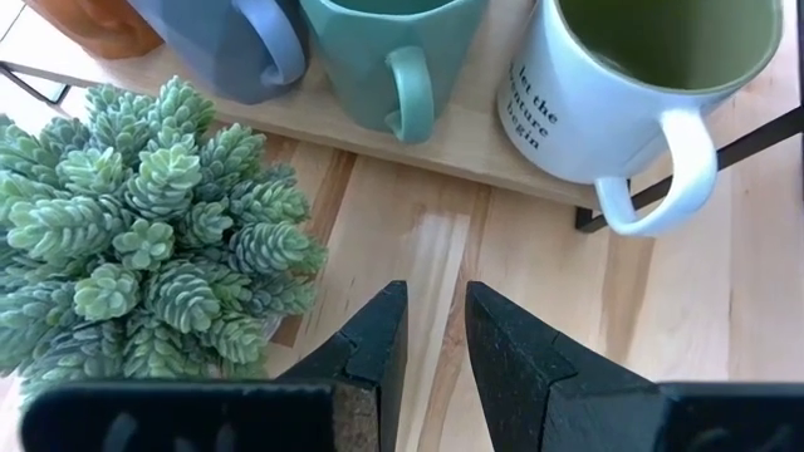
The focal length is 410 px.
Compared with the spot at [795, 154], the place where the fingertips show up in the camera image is lower.
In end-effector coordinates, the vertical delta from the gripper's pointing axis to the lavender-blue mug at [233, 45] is 72 mm up.
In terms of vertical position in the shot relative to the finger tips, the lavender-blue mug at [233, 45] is further up.
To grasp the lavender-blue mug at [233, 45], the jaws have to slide left.
